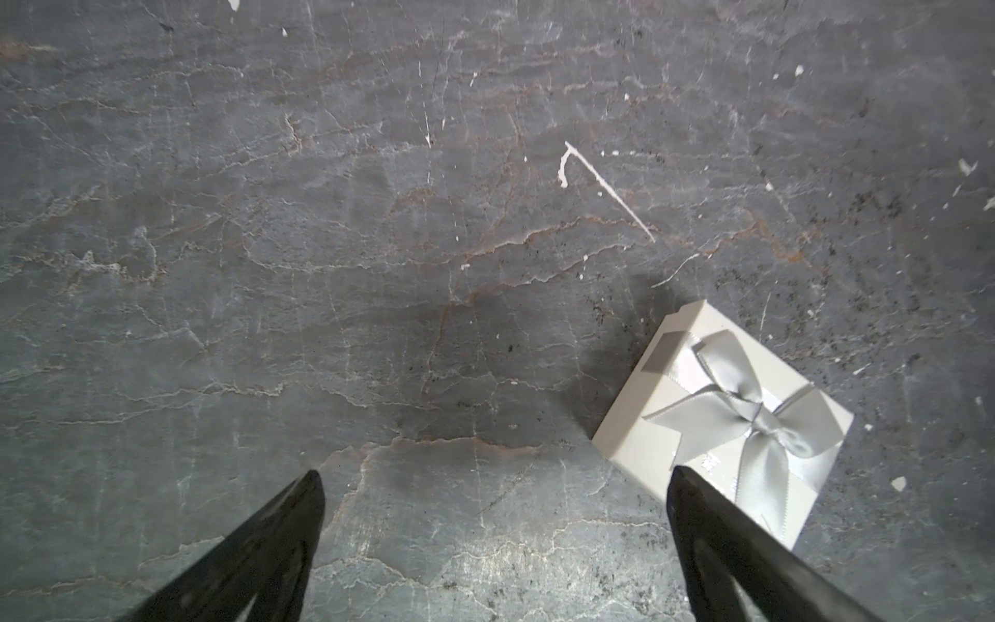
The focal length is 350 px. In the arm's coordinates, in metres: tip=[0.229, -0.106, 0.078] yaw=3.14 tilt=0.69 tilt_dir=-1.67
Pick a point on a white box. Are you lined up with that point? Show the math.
White box: at (637, 443)
Where the gripper would land if it went straight down: (485, 447)
Offset right in the picture ~ 0.059 m
Offset up in the picture ~ 0.005 m
Picture right, in the arm's axes = (cos(yaw), sin(yaw)) = (cos(3.14), sin(3.14)) = (-1.000, 0.002)
Picture up, in the arm's axes = (-sin(yaw), cos(yaw)) = (-0.002, -1.000)
Move = offset right * picture right + offset up * picture up = 0.059 * (-1.000, 0.002) + 0.005 * (-0.002, -1.000) = (-0.059, -0.005) m
Goal = tip + move = (0.229, -0.106) + (-0.059, -0.005) = (0.170, -0.111) m
Distance to move = sqrt((-0.059)**2 + (-0.005)**2) = 0.059 m
Lined up (within 0.02 m)? 0.059 >= 0.02, so no
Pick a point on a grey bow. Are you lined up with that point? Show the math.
Grey bow: at (793, 437)
Where the gripper would land if it went straight down: (485, 447)
Offset right in the picture ~ 0.118 m
Offset up in the picture ~ 0.007 m
Picture right, in the arm's axes = (cos(yaw), sin(yaw)) = (cos(3.14), sin(3.14)) = (-1.000, 0.002)
Picture up, in the arm's axes = (-sin(yaw), cos(yaw)) = (-0.002, -1.000)
Move = offset right * picture right + offset up * picture up = 0.118 * (-1.000, 0.002) + 0.007 * (-0.002, -1.000) = (-0.118, -0.007) m
Goal = tip + move = (0.229, -0.106) + (-0.118, -0.007) = (0.111, -0.113) m
Distance to move = sqrt((-0.118)**2 + (-0.007)**2) = 0.118 m
Lined up (within 0.02 m)? 0.118 >= 0.02, so no
